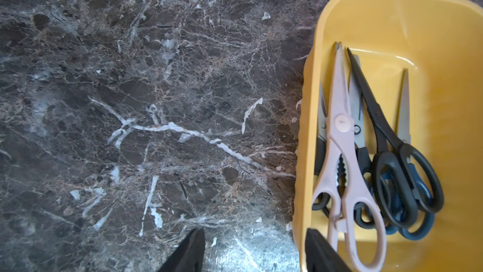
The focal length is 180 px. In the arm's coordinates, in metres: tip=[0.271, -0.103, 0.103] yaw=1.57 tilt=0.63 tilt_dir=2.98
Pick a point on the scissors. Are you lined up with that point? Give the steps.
Scissors: at (339, 120)
Where the gripper would land if lowered vertically: (244, 202)
Offset right in the picture ≈ 0.088 m
Offset up in the picture ≈ 0.074 m
Picture right, in the arm's axes = (cos(yaw), sin(yaw)) = (cos(1.57), sin(1.57)) = (0.001, 1.000)
Picture up, in the arm's axes = (-sin(yaw), cos(yaw)) = (-1.000, 0.001)
Move = offset right × picture right + offset up × picture up = 0.088 × (0.001, 1.000) + 0.074 × (-1.000, 0.001) = (-0.074, 0.088) m
Goal = tip + move = (0.271, -0.103) + (-0.074, 0.088) = (0.197, -0.015) m
Distance to move = √((-0.074)² + 0.088²) = 0.115 m
Lined up (within 0.02 m)? 0.115 ≥ 0.02, so no
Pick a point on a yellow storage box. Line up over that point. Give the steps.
Yellow storage box: at (426, 32)
Where the gripper would land if lowered vertically: (244, 202)
Offset right in the picture ≈ 0.169 m
Offset up in the picture ≈ 0.151 m
Picture right, in the arm's axes = (cos(yaw), sin(yaw)) = (cos(1.57), sin(1.57)) = (0.001, 1.000)
Picture up, in the arm's axes = (-sin(yaw), cos(yaw)) = (-1.000, 0.001)
Move = offset right × picture right + offset up × picture up = 0.169 × (0.001, 1.000) + 0.151 × (-1.000, 0.001) = (-0.151, 0.169) m
Goal = tip + move = (0.271, -0.103) + (-0.151, 0.169) = (0.120, 0.066) m
Distance to move = √((-0.151)² + 0.169²) = 0.227 m
Lined up already (within 0.02 m)? 0.227 ≥ 0.02, so no
